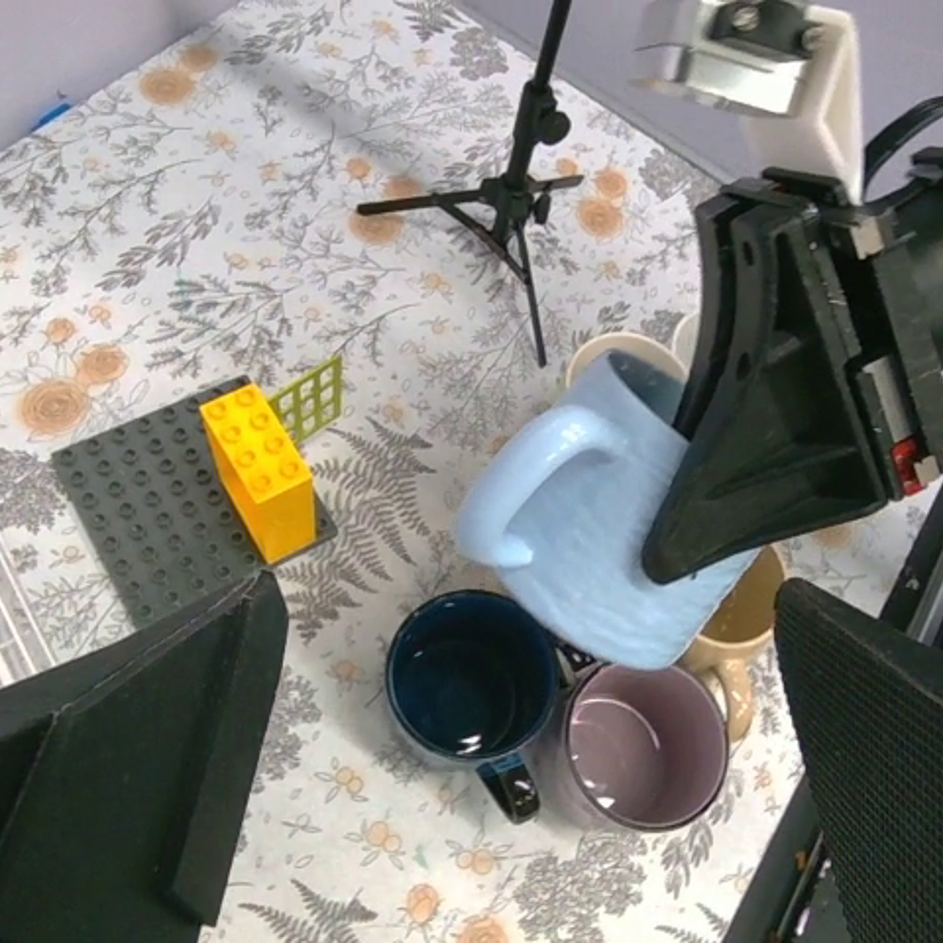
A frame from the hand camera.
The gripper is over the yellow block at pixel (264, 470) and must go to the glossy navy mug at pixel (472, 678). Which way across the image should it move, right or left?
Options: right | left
right
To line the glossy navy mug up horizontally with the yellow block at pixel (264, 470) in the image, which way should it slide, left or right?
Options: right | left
left
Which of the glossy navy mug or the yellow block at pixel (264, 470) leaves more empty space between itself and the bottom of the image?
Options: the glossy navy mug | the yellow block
the yellow block
